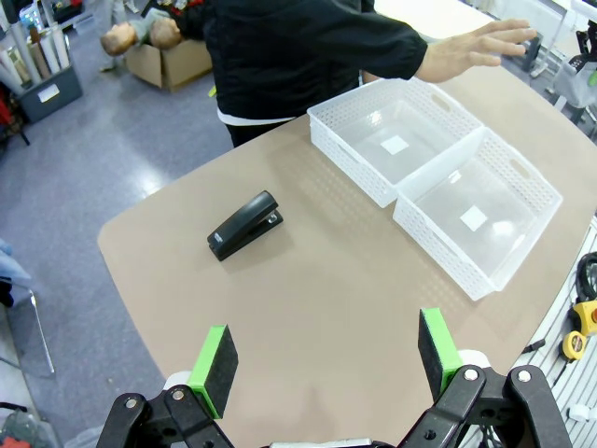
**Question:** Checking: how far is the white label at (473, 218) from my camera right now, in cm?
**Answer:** 55.3 cm

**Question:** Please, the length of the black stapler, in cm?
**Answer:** 11.4 cm

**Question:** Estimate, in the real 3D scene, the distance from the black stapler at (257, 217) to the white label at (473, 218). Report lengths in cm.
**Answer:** 37.8 cm

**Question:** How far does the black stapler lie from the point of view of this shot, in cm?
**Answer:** 47.8 cm

